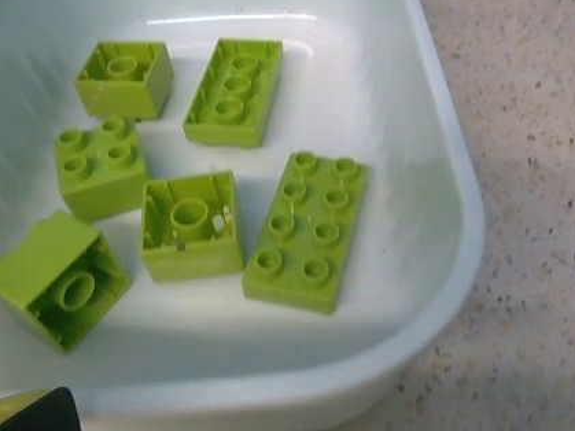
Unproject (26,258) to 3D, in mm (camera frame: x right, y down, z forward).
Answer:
(-78, 13, 168)

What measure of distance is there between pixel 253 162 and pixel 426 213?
0.287ft

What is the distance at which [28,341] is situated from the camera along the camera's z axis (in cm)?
18.3

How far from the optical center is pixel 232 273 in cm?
19.3

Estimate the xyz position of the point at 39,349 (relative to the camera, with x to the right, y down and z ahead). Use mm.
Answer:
(-81, 44, 181)

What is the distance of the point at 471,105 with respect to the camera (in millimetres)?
248

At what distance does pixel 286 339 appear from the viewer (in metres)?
0.174

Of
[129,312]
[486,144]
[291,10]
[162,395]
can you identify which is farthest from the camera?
[291,10]

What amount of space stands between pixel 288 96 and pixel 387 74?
5.6 cm

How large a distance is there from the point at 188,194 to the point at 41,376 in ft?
0.248

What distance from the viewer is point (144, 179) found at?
0.672 feet

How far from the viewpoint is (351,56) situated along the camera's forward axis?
0.878ft

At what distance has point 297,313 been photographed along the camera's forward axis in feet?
0.593

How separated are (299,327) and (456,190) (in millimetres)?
72

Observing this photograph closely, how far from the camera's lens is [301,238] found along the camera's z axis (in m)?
0.190

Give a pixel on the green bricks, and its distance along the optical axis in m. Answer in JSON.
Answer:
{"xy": [308, 227], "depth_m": 0.193}

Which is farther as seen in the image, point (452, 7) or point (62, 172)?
point (452, 7)

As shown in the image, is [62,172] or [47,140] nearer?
[62,172]
